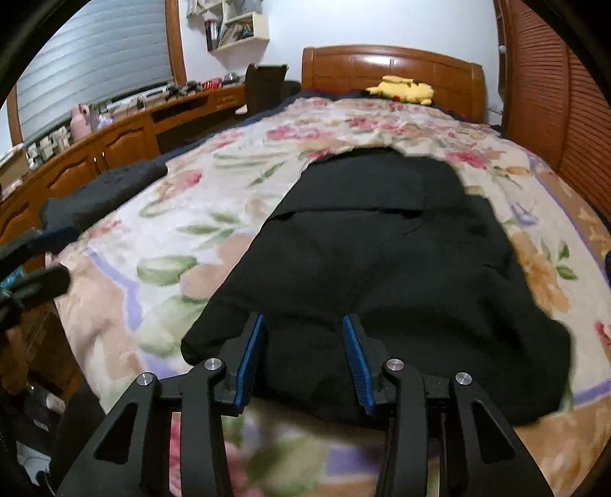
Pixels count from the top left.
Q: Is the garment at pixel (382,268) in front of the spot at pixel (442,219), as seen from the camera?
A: Yes
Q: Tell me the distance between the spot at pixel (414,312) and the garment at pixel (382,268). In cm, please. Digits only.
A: 3.3
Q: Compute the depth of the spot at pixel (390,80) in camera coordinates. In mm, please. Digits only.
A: 1135
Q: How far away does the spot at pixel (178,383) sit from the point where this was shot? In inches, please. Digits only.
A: 2.6
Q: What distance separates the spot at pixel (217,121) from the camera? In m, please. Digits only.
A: 1.453
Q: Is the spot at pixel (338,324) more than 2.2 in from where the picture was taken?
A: Yes
